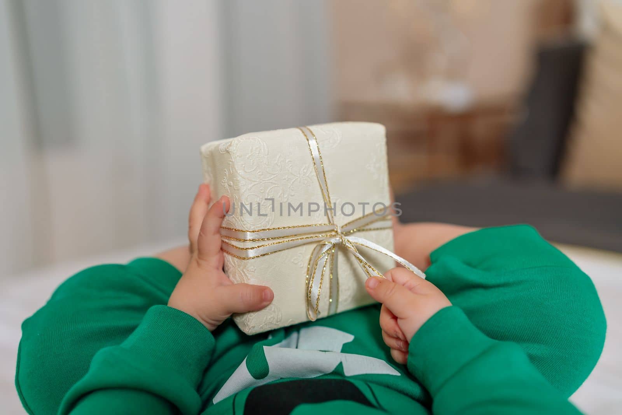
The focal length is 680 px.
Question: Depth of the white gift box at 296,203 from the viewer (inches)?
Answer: 17.8 inches

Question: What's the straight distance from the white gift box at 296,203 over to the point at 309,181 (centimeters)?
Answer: 1.7 centimeters

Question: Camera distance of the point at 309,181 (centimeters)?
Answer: 45.2 centimeters

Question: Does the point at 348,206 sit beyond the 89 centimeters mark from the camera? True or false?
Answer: false

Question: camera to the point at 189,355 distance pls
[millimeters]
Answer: 445 millimeters

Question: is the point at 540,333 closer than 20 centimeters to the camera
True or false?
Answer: false

